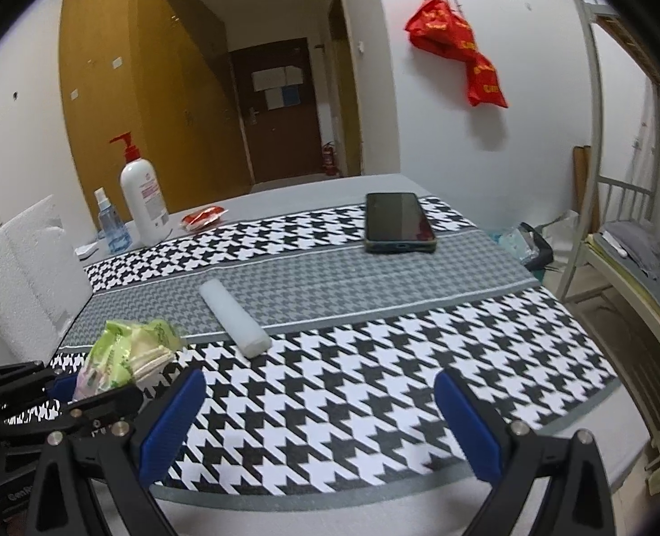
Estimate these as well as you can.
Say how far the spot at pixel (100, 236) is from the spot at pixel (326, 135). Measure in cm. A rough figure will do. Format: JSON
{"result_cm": 312}

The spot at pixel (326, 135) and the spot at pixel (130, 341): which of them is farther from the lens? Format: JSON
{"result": "spot at pixel (326, 135)"}

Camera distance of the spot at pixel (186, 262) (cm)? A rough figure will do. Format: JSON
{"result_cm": 32}

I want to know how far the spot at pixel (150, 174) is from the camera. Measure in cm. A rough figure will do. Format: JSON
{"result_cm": 37}

